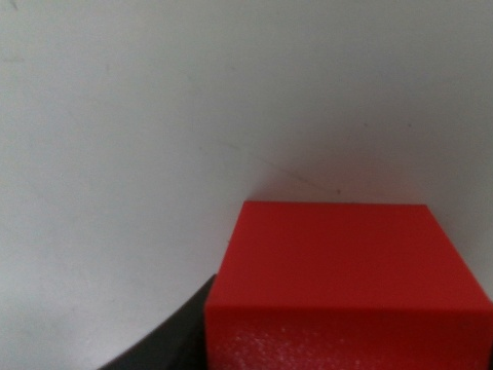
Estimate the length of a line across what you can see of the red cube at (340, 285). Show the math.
Actual size ~ 5.2 cm
Edge pixels: (213, 285), (479, 285)
Apparent size = 479 - 213 = 266 px
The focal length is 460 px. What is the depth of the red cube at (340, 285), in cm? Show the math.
Distance = focal length * actual size / apparent size = 460 * 5.2 / 266 = 9.0 cm
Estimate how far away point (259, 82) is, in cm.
11.9
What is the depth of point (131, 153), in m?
0.13
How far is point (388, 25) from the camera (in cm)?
11.5
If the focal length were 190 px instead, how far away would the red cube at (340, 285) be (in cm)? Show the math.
Distance = focal length * actual size / apparent size = 190 * 5.2 / 266 = 3.7 cm
